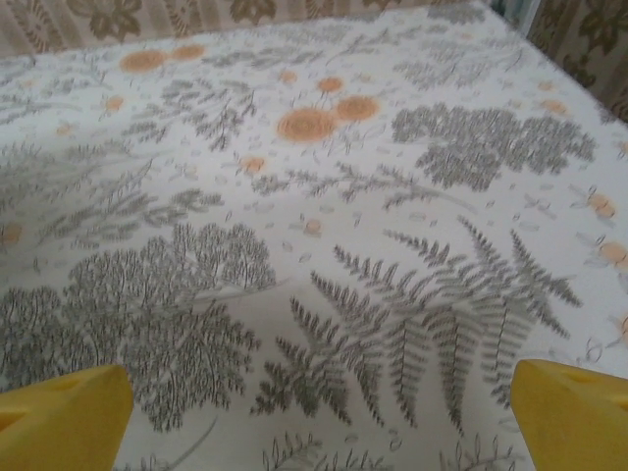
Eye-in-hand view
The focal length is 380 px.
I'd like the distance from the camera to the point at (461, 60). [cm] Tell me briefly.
Looking through the camera, the point at (461, 60) is about 32.0cm away.
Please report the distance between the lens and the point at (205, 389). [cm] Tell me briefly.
Looking through the camera, the point at (205, 389) is about 16.1cm away.
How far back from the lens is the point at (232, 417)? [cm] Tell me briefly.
The camera is separated from the point at (232, 417) by 15.4cm.
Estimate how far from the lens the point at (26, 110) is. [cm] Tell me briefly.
From the lens, the point at (26, 110) is about 29.8cm away.
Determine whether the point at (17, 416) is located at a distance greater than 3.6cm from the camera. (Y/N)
Y
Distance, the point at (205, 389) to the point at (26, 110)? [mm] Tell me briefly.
The direct distance between the point at (205, 389) and the point at (26, 110) works out to 280mm.
